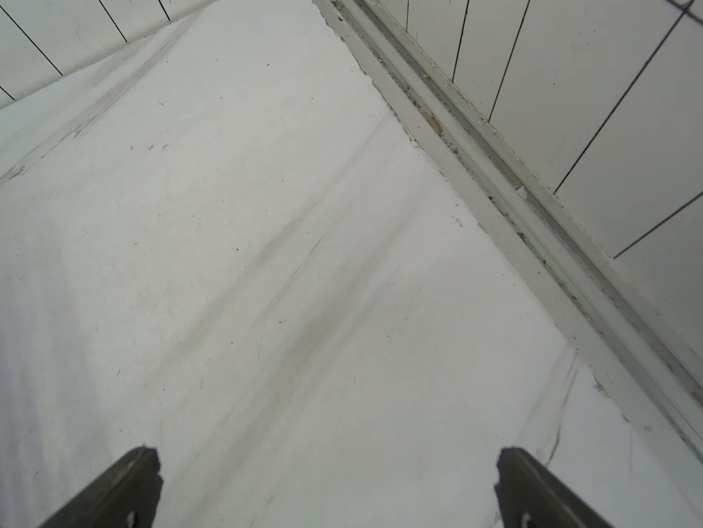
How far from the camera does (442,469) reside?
0.188m

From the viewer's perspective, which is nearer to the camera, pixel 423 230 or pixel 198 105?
pixel 423 230

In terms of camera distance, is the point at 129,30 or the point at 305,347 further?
the point at 129,30

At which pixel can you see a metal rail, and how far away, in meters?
(517,181), 0.286 meters

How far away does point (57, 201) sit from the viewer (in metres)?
0.276

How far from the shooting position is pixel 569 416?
194 millimetres

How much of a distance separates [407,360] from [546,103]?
0.196 meters

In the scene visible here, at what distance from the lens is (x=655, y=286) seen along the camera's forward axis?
23.5 cm

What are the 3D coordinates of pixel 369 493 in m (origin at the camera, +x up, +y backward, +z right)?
(-0.113, -0.185, 0.009)

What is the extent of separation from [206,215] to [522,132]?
0.254 m

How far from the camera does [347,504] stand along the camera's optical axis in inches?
7.24

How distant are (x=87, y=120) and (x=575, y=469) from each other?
438 millimetres

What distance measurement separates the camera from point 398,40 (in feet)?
1.191

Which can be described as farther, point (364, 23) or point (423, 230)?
point (364, 23)

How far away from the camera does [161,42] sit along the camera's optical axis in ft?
1.117

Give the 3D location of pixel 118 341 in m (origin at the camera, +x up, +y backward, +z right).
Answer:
(-0.049, -0.225, -0.157)

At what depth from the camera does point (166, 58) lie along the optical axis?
0.331 m

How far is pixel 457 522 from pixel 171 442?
0.162 m
